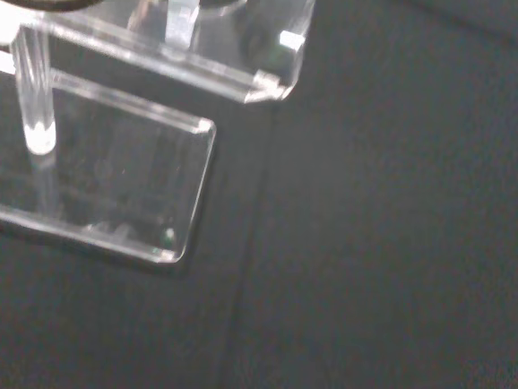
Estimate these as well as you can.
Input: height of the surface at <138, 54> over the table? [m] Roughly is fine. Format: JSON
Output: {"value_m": 0.18}
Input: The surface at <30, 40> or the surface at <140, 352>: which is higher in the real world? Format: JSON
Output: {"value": "surface at <30, 40>"}
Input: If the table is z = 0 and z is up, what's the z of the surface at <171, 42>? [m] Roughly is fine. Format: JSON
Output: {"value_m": 0.19}
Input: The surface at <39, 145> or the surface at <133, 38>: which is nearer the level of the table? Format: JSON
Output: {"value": "surface at <39, 145>"}
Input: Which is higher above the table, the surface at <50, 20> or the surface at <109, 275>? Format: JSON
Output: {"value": "surface at <50, 20>"}
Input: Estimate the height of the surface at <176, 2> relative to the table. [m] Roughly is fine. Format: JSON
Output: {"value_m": 0.19}
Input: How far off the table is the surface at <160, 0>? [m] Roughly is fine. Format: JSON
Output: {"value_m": 0.19}
